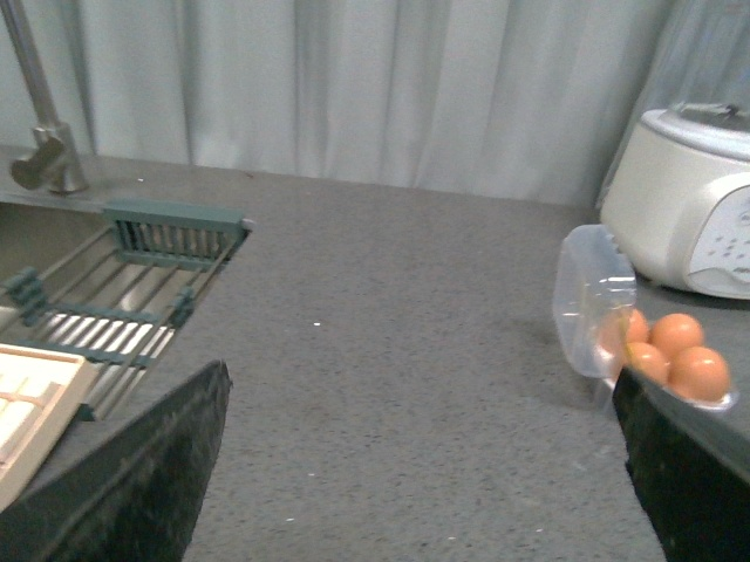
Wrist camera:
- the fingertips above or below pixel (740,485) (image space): above
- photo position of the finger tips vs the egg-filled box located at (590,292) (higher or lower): lower
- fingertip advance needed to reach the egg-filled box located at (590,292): 193 mm
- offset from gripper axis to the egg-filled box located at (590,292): 137 mm to the right, 90 mm down
